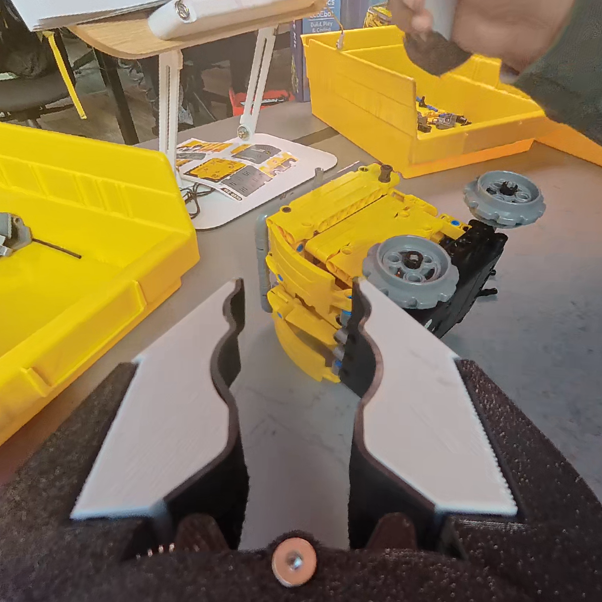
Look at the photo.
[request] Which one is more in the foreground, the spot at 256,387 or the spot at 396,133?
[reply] the spot at 256,387
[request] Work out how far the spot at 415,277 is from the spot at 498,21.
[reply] approx. 20.7cm
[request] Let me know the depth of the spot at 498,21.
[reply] approx. 25.1cm
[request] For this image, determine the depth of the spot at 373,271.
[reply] approx. 15.9cm
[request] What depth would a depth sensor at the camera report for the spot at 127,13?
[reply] approx. 26.8cm
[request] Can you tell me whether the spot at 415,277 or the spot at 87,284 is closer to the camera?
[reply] the spot at 415,277
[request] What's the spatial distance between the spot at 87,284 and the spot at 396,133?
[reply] approx. 34.6cm
